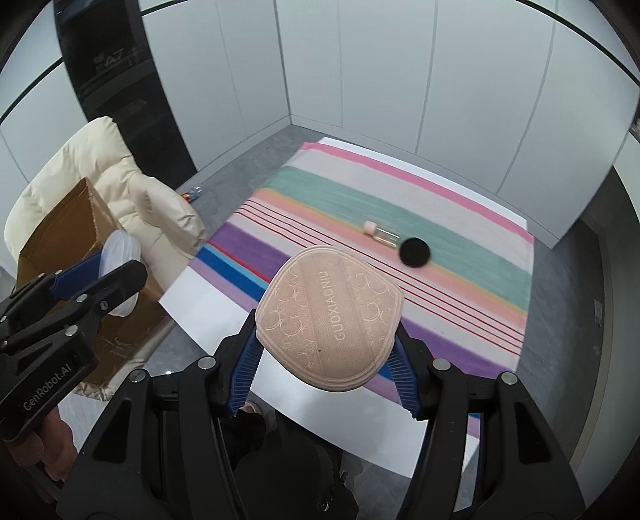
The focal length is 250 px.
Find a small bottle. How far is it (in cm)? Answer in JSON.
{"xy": [383, 235], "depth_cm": 41.0}
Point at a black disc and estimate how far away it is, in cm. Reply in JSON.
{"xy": [414, 250], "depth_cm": 38.2}
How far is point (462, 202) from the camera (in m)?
0.448
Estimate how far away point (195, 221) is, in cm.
41.9
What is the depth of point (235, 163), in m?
1.346
